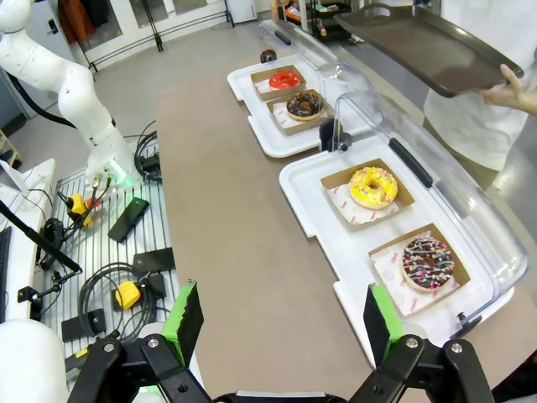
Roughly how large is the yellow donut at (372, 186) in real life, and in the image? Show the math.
Real span ≈ 9.1 cm
Edge pixels: (352, 177), (394, 198)
Span in the image = √((394 - 352)² + (198 - 177)²) = 47 px
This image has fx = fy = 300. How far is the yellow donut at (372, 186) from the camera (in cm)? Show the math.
Depth = focal length · real span / span in the image = 300 · 9.1 / 47 = 58.1 cm
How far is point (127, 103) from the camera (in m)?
2.630
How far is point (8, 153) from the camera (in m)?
2.446
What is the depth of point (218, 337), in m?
0.473
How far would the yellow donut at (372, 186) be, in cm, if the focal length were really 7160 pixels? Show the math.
Depth = focal length · real span / span in the image = 7160 · 9.1 / 47 = 1386.3 cm
